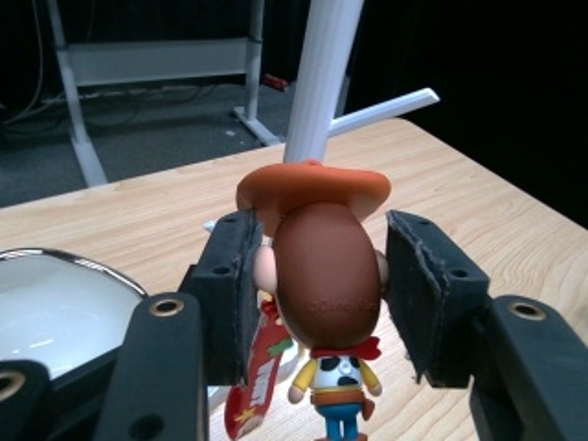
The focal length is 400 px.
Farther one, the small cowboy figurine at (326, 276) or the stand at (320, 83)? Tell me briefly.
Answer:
Probably the stand.
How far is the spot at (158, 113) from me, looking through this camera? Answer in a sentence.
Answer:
It's roughly 1.90 meters from the lens.
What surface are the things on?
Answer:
They are on a light wood-grain tabletop.
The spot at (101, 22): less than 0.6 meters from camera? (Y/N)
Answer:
N
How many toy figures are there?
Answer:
Just one.
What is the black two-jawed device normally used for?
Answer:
It is used for gripping and holding objects.
